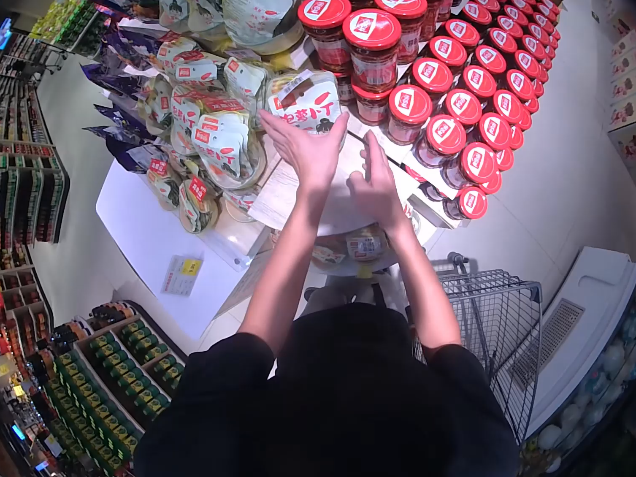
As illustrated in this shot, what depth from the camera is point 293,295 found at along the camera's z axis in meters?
0.387

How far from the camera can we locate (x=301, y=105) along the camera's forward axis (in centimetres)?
35.3

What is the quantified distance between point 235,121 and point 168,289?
0.590 meters

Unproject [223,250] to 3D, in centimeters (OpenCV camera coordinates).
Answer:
(-27.5, 3.4, 72.7)

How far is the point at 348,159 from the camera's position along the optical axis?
47.1 centimetres

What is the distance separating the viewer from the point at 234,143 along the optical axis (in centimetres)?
37.8

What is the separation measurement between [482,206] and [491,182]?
0.057 metres

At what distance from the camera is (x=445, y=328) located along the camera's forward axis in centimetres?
36.0

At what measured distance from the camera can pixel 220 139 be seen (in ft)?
1.255

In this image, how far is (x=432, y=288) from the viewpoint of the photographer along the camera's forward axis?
370 millimetres

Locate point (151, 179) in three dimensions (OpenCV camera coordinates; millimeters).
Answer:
(-443, -164, 583)

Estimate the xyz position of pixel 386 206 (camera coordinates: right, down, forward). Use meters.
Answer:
(0.102, -0.048, 0.378)

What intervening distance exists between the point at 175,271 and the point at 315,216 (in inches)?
21.91

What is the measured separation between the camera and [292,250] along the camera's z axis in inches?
14.51

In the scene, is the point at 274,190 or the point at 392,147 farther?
the point at 274,190

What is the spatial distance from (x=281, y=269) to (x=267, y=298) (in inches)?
1.89

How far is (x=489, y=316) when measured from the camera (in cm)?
83.4

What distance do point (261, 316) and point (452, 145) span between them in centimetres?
38.3

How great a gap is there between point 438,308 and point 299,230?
0.804 ft

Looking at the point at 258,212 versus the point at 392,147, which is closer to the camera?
the point at 392,147
